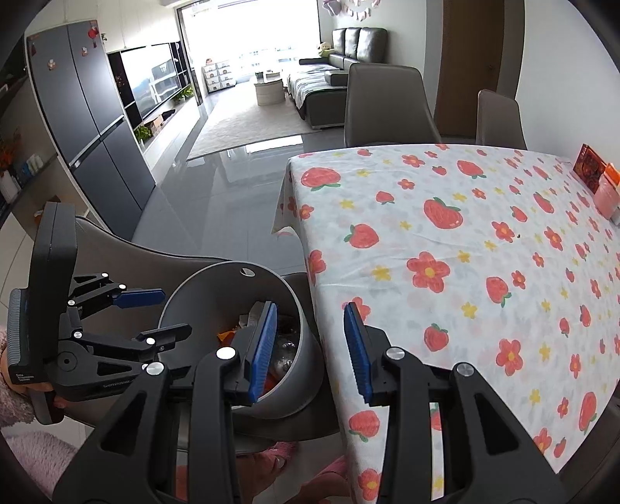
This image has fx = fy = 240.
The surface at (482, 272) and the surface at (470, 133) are 112.1 inches apart.
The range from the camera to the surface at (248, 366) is 3.0 inches.
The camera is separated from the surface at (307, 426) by 16.5 inches.
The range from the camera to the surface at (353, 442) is 7.4 inches.
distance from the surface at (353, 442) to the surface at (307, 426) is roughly 11.8 inches
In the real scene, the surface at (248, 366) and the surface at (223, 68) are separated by 236.2 inches, point to point.
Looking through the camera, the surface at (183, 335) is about 7.0 inches away.
